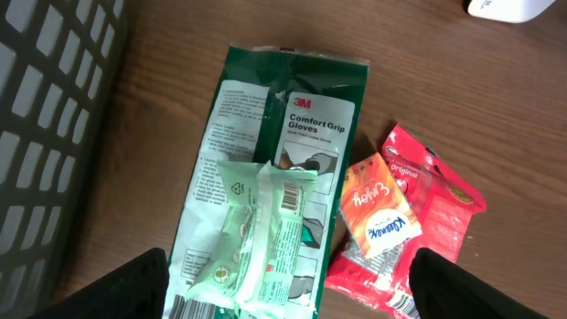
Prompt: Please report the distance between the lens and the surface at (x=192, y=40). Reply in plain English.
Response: The estimated depth of the surface at (x=192, y=40) from the camera is 30.1 cm.

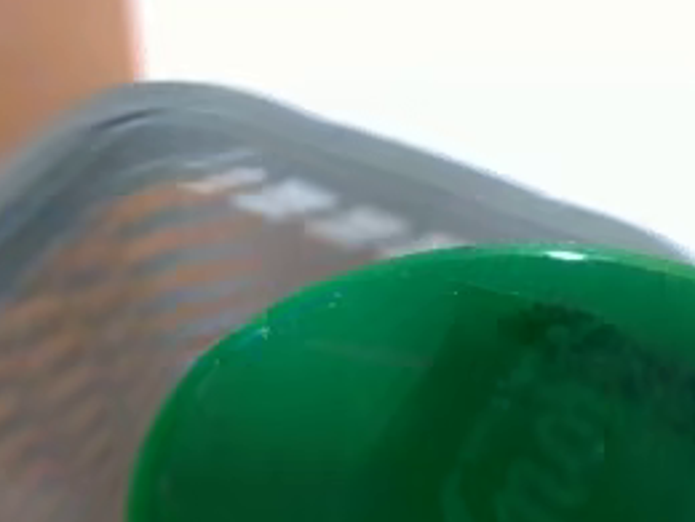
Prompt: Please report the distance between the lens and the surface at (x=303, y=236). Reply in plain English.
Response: The estimated depth of the surface at (x=303, y=236) from the camera is 40.3 cm.

